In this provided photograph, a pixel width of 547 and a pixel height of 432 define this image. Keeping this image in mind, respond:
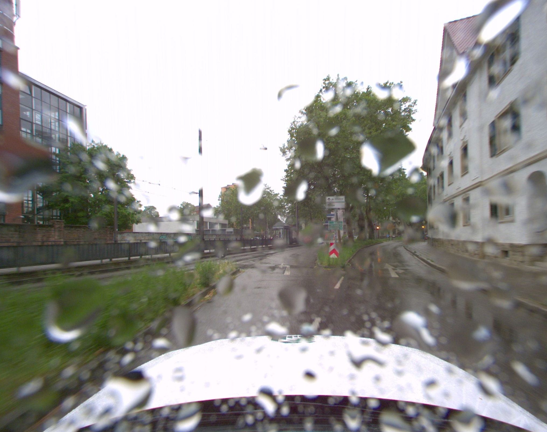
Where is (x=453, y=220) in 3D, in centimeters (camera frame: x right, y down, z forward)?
(1288, 33, 1789)

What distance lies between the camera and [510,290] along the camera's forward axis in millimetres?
5737

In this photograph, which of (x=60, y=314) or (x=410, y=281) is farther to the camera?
(x=410, y=281)

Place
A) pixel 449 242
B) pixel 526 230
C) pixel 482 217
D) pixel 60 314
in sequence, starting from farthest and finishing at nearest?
pixel 449 242 → pixel 482 217 → pixel 526 230 → pixel 60 314

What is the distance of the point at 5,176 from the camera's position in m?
23.4

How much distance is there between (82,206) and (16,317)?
28.9 m

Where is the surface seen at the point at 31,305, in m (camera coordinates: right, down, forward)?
(-3.71, 1.38, 4.18)

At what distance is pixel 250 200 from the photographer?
2549 inches

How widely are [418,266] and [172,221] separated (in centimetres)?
3946

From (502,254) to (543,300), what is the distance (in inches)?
290

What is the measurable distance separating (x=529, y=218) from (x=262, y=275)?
33.3 ft

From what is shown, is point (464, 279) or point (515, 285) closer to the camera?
point (515, 285)

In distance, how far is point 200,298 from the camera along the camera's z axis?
6373 mm

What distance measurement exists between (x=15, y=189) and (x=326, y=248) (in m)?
26.9

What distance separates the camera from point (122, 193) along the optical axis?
3010 centimetres

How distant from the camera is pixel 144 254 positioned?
14.1m

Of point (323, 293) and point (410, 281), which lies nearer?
point (410, 281)

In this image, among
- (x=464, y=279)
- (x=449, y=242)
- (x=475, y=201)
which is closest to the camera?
(x=464, y=279)

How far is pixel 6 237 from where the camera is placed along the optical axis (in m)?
16.6

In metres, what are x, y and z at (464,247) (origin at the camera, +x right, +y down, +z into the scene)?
(11.59, 1.86, 15.05)

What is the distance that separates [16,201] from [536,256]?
114ft

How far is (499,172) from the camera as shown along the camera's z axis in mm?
10838

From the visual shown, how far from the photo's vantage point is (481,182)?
12.5m
